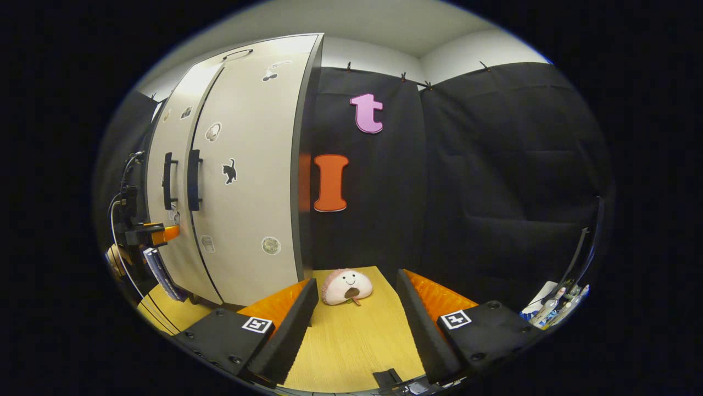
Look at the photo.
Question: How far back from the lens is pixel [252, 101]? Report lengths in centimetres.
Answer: Around 29 centimetres.

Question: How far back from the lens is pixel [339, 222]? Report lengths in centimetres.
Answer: Around 88 centimetres.

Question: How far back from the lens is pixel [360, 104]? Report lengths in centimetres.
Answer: Around 85 centimetres.

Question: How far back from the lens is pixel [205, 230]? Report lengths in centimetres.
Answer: Around 30 centimetres.

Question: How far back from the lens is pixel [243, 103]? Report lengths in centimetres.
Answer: Around 29 centimetres.

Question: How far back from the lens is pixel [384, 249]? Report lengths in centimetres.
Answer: Around 96 centimetres.

